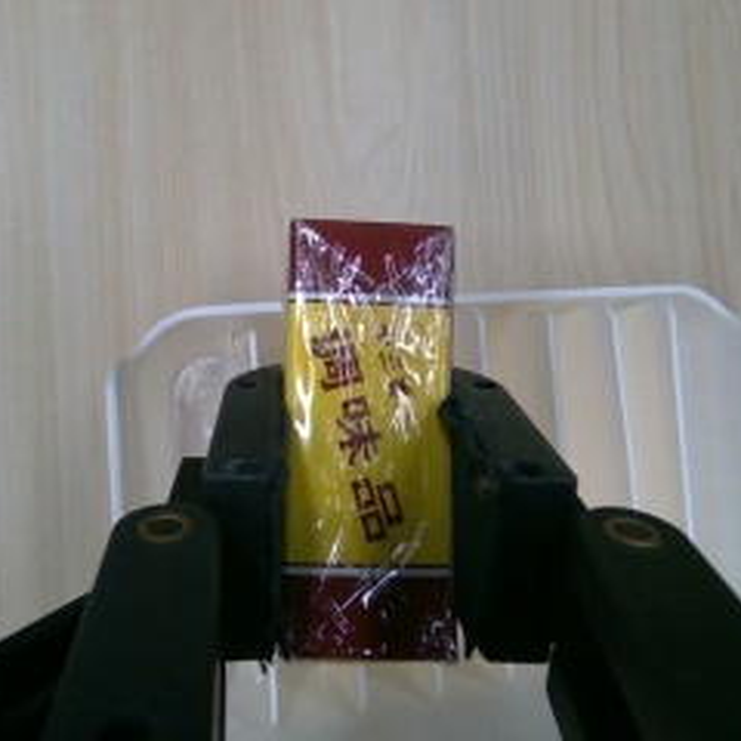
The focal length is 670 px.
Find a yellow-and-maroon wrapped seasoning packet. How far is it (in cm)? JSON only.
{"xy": [368, 464], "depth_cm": 9.2}
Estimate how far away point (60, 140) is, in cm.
26.3
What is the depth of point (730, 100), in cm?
32.2
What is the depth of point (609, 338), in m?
0.295
